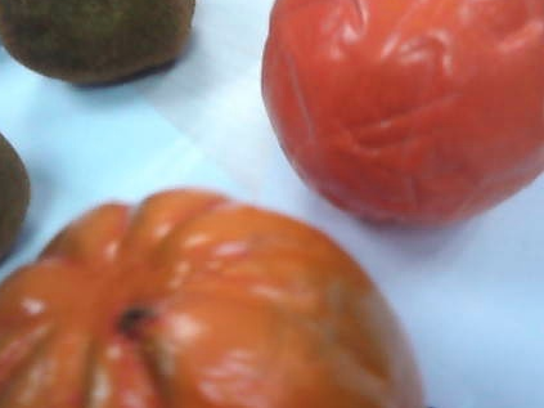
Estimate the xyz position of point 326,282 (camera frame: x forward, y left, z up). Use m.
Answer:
(0.086, -0.008, -0.011)

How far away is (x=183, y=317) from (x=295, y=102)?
0.062 meters

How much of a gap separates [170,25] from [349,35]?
0.338 feet

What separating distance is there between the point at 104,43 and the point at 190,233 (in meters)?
0.121

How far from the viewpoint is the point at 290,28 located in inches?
4.75

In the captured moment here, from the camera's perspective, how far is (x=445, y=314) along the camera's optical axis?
0.472 ft

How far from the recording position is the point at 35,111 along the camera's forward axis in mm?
216

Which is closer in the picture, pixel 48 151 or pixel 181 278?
pixel 181 278

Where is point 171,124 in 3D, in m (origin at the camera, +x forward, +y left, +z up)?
(0.199, 0.035, 0.027)

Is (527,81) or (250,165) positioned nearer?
(527,81)

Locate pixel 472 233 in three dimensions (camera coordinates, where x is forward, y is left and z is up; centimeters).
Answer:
(15.5, -5.2, -0.8)

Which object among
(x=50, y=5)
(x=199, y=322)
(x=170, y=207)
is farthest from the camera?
(x=50, y=5)

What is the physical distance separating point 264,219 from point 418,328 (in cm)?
6.7

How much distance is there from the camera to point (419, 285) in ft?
0.490

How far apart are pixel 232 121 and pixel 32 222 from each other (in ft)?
0.237

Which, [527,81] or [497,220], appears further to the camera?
[497,220]

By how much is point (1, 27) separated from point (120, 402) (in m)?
0.165

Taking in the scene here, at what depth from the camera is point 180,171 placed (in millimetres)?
186

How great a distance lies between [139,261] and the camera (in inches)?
3.42

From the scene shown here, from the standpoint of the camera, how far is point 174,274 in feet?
0.273

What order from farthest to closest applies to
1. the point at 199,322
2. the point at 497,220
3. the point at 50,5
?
1. the point at 50,5
2. the point at 497,220
3. the point at 199,322

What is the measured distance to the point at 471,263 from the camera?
0.493 feet

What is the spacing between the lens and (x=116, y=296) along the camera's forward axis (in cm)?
8.1
